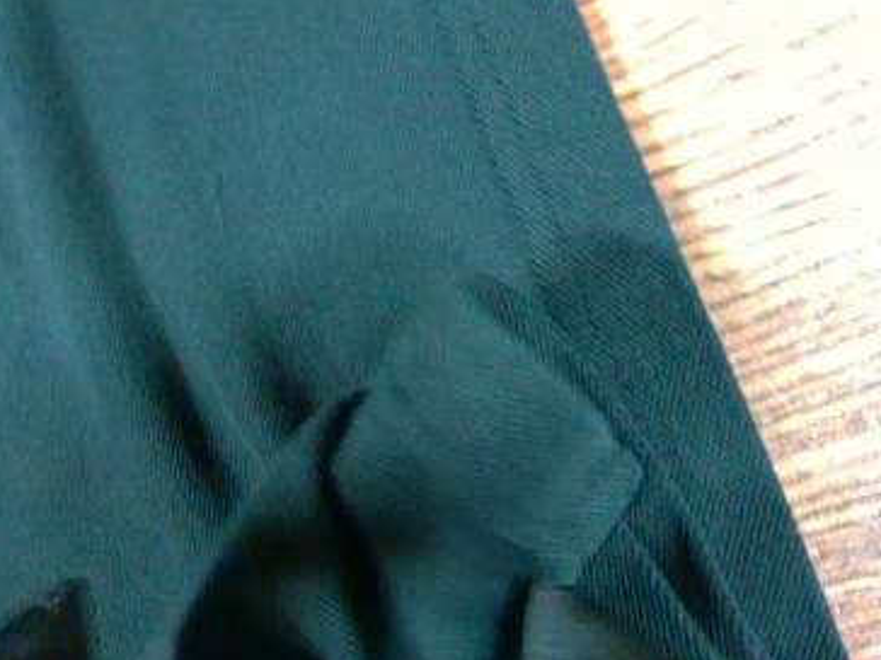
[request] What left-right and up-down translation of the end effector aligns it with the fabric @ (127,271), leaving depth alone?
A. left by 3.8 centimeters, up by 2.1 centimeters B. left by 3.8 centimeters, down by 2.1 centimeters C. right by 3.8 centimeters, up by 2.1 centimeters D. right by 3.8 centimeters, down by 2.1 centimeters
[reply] A
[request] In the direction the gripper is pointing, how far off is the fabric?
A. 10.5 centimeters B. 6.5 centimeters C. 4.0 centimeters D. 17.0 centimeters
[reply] B
